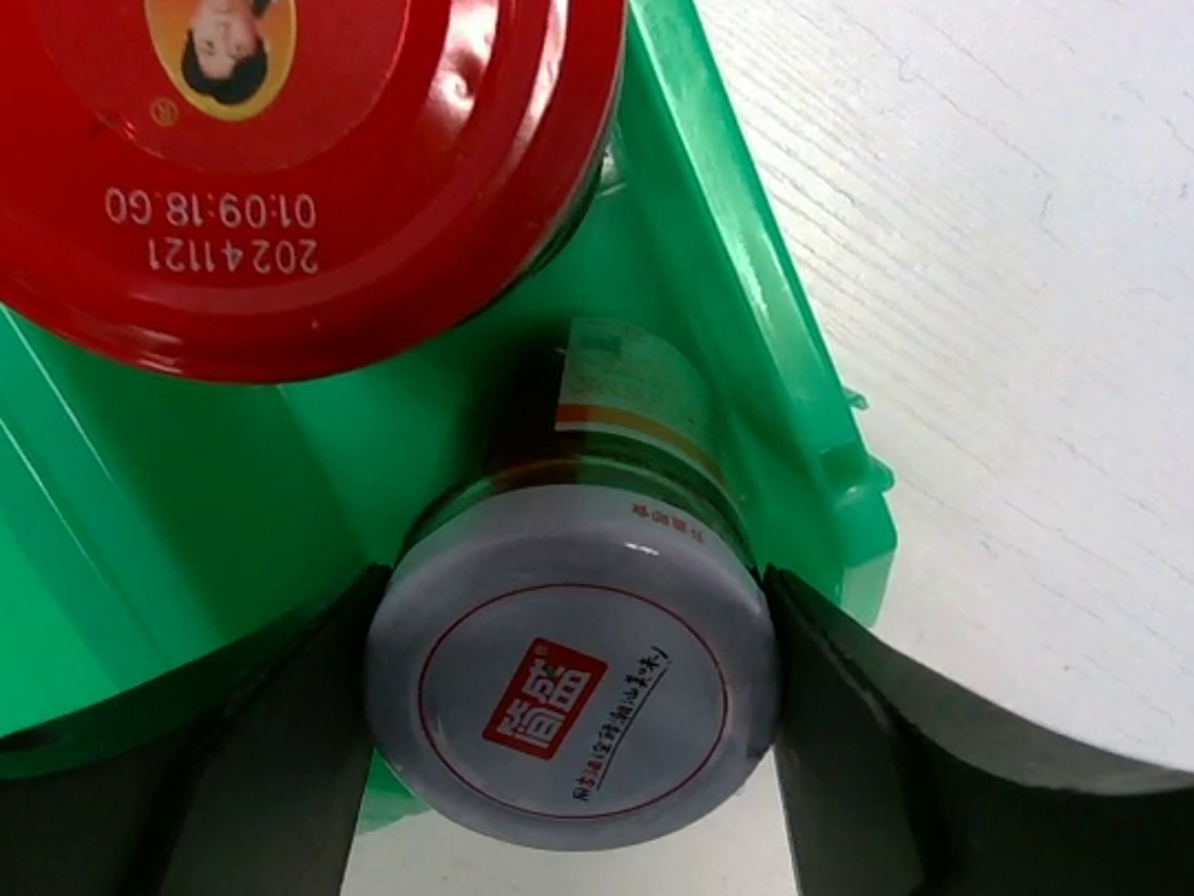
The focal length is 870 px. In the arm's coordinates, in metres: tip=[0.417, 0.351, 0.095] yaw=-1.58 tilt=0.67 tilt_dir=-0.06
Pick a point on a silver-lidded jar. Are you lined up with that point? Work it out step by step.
Silver-lidded jar: at (571, 667)
Going straight down, the gripper lands at: (578, 587)
Gap right in the image ≈ 0.000 m
Gap up in the image ≈ 0.002 m
Image right, in the arm's axes = (cos(yaw), sin(yaw)) = (cos(-1.58), sin(-1.58)) = (-0.009, -1.000)
Image up, in the arm's axes = (-sin(yaw), cos(yaw)) = (1.000, -0.009)
Move = gap right * image right + gap up * image up = 0.000 * (-0.009, -1.000) + 0.002 * (1.000, -0.009) = (0.002, 0.000) m
Goal = tip + move = (0.417, 0.351) + (0.002, 0.000) = (0.419, 0.351) m
Distance to move = sqrt(0.002^2 + 0.000^2) = 0.002 m
Lined up (within 0.02 m)? 0.002 < 0.02, so yes
